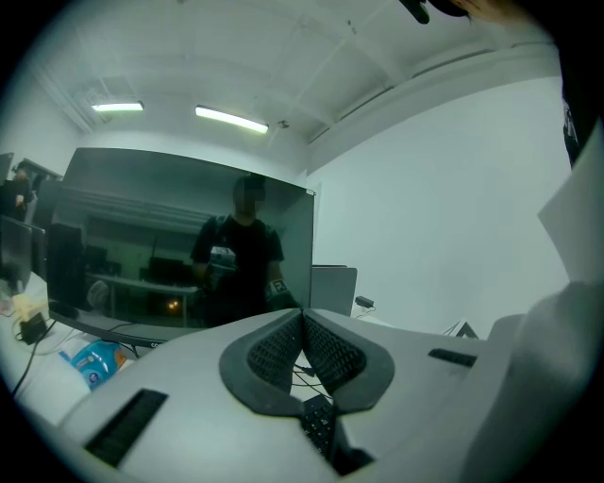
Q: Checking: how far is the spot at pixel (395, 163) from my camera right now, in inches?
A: approximately 55.6in
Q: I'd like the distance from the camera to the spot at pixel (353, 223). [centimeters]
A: approximately 192.4cm
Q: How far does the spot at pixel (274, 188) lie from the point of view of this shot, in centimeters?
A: approximately 33.4cm
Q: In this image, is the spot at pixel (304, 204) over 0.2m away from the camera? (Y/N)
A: Y
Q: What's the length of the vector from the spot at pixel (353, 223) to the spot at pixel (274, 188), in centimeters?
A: approximately 177.5cm
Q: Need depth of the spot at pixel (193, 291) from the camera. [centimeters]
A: approximately 24.0cm
